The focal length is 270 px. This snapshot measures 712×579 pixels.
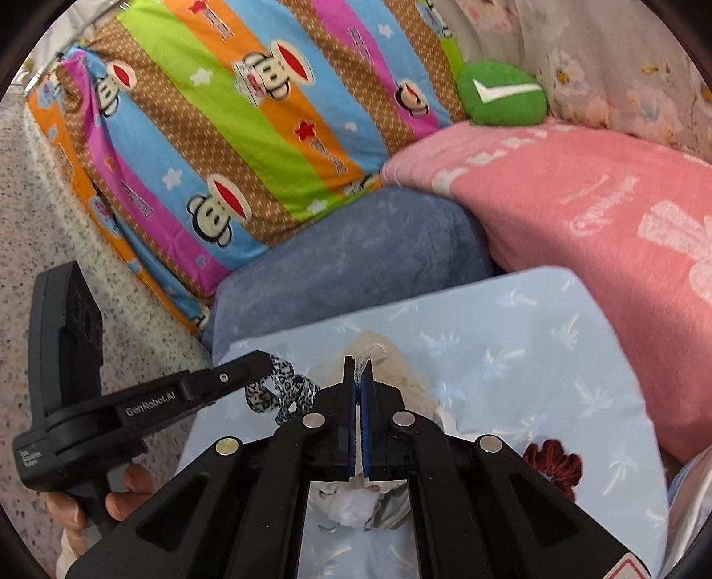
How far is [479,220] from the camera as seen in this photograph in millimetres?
573

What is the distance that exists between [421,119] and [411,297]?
2.162 feet

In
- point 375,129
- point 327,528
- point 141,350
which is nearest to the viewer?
point 327,528

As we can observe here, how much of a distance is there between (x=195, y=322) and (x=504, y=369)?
959 millimetres

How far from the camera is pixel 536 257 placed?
41.1cm

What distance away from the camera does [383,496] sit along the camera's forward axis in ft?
0.636

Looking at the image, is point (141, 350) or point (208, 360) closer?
point (141, 350)

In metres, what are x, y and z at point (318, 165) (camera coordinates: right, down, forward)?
(-0.121, -0.411, 0.769)

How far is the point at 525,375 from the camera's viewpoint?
25.0 cm

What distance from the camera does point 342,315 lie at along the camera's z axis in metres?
0.579

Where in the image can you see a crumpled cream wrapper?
(401, 379)

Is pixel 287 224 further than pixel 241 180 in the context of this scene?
Yes

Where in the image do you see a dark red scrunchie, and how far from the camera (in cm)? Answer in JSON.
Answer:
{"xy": [554, 463], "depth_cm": 15.7}

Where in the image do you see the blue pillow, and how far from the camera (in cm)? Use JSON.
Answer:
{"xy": [534, 356], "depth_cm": 26.0}

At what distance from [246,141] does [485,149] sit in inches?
26.48

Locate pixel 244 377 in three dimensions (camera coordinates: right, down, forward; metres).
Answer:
(-0.067, 0.046, 0.148)

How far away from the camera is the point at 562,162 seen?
44.1 centimetres

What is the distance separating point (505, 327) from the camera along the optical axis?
1.004ft

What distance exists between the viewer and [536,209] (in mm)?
375

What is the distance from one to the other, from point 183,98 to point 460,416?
0.929 meters
